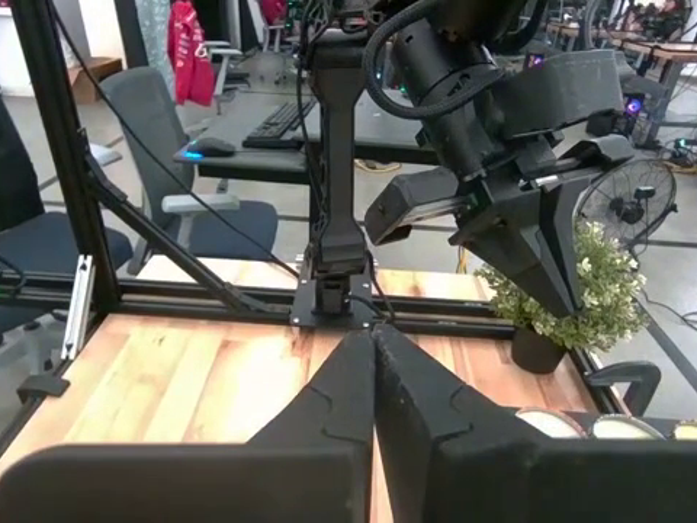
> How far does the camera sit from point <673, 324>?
2.21m
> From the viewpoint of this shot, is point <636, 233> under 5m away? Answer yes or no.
Yes
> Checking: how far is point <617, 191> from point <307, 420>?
2.80m
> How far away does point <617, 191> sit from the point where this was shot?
2.47m
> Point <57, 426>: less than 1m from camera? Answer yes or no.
Yes
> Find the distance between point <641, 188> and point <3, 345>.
3.01m
